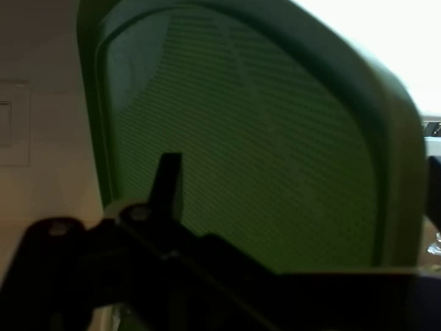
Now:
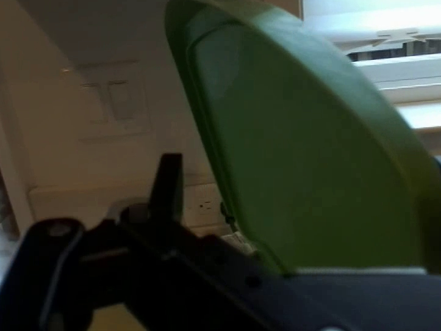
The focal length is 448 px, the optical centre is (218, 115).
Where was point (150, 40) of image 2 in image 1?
[47, 63]
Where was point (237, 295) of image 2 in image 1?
on the gripper
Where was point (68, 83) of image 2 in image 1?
out of view
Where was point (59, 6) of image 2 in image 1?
out of view
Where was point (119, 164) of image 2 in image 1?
out of view
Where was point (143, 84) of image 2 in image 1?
[28, 109]
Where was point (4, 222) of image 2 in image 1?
out of view
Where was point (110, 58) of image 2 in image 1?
out of view
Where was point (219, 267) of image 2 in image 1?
on the gripper
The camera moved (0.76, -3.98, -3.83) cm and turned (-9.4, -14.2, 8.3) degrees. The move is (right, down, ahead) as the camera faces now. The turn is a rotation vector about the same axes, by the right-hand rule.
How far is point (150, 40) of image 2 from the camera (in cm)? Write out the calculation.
Same point in image 1: (47, 63)
Lens distortion: small
Without the rotation = (47, 63) rotated by (9.4, 14.2, -8.3) degrees = (152, 9)
Parallax in y = 9 - 40 = -31 px
Pixels from centre = 9 - 115 = -106 px
Depth = (focal length × move down - pixels from centre × move ahead) / parallax = (448 × (-3.98) - (-106) × (-3.83)) / (-31) = (-1783.04 - 405.98) / (-31) = -2189.02 / (-31) = 70.6 cm
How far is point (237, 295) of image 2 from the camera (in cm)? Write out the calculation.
Same point in image 1: it moves with the camera, so can't triangulate
Depth by eye ≈ 8.1 cm
